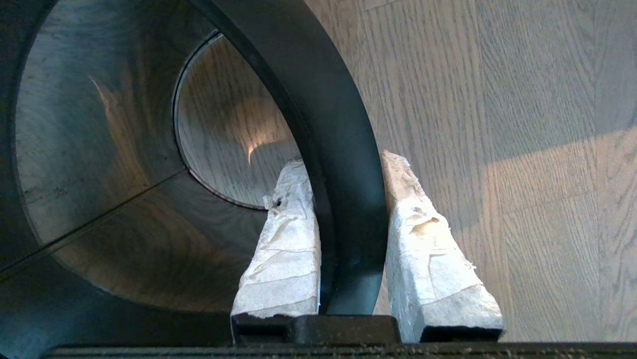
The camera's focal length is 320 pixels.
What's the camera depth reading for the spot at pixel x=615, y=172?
43.4 cm
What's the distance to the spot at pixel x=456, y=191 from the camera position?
44.9 cm
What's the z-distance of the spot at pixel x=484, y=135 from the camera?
42.2 cm
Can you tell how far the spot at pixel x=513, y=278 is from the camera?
49.0 cm
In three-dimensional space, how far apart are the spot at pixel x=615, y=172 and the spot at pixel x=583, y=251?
12.4 cm
